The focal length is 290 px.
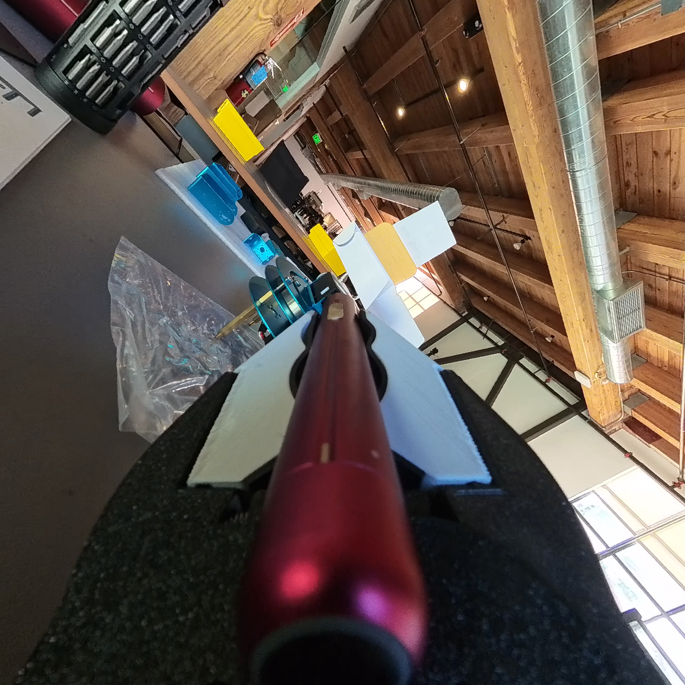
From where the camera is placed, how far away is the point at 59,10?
11.40 inches

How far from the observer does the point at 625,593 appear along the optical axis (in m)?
4.114

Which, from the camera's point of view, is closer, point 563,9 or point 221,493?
point 221,493

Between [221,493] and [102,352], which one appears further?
[102,352]

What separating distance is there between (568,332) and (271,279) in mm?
4999

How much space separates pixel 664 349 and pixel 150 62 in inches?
212.43

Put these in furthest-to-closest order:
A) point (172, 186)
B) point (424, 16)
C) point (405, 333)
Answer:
point (424, 16) → point (405, 333) → point (172, 186)

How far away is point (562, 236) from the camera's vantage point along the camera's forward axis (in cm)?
304.7

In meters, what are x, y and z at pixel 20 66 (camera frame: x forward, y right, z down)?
(0.230, -0.258, -0.221)

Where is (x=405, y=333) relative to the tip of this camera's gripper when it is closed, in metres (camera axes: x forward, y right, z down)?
(0.802, 0.211, -0.014)

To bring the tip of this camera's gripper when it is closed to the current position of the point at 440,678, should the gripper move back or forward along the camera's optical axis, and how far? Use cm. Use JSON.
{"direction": "back", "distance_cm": 11.6}

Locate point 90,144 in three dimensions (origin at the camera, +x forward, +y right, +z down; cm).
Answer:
(24.7, -21.7, -17.0)

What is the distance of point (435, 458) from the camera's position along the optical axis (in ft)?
0.220

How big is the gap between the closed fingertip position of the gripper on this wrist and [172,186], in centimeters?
32.8

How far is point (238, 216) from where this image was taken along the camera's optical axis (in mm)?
522

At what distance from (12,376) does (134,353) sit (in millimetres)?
49

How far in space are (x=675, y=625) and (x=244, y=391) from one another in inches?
265.10

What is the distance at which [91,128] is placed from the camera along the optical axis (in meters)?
0.267

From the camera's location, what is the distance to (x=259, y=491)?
6.2 centimetres

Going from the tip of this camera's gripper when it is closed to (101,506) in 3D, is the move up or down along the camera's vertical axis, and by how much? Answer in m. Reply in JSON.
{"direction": "down", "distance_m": 0.073}

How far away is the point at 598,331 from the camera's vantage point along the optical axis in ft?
12.385

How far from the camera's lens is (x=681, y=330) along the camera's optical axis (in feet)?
10.128

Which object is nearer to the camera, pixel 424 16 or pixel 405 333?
pixel 405 333

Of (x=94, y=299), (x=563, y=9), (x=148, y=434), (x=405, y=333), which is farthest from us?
(x=563, y=9)

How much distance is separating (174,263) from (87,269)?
88 mm

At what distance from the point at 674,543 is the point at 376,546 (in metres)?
6.805

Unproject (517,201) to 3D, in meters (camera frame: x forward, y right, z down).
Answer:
(4.325, 2.628, -2.118)
